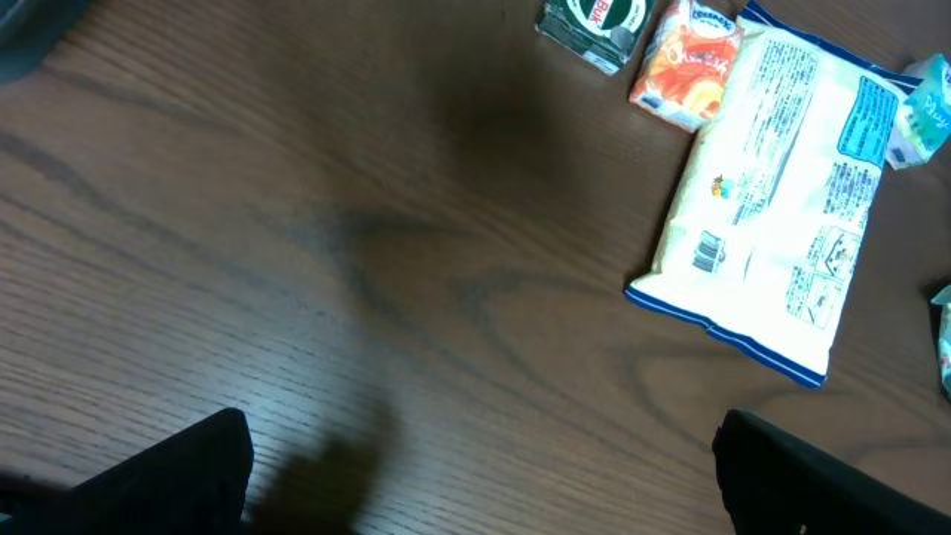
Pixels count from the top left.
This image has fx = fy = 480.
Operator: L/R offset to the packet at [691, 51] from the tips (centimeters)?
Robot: Right: 13.4 centimeters.
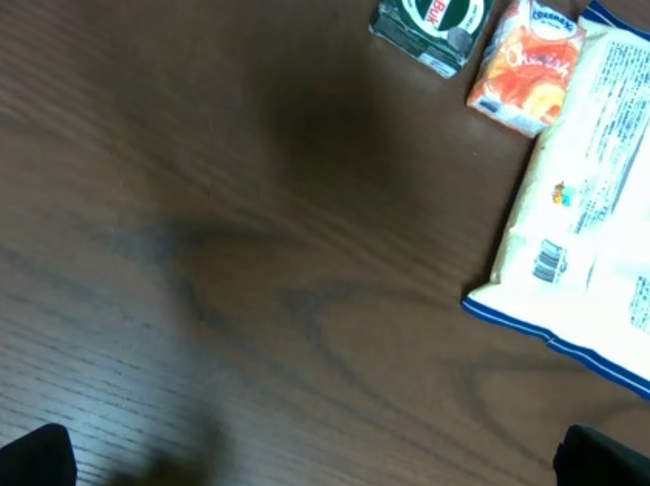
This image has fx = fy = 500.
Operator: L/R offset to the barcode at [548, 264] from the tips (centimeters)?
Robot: Right: 14.1 centimeters.
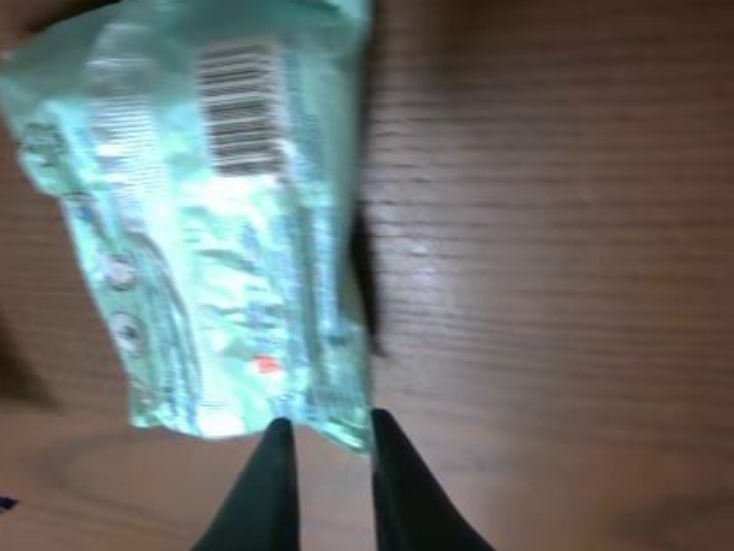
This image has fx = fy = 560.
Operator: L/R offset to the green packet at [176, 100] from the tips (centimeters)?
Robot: Left: 2.5 centimeters.
